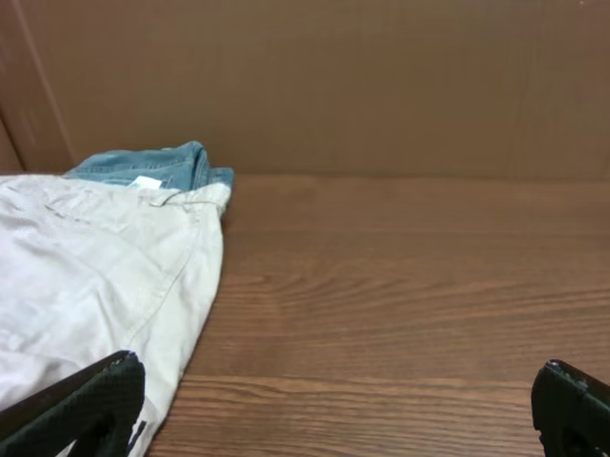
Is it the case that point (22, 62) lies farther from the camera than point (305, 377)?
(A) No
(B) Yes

B

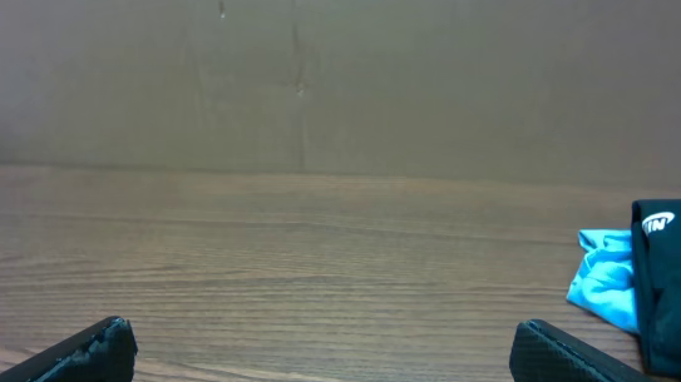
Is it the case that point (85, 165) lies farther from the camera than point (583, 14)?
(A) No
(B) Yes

B

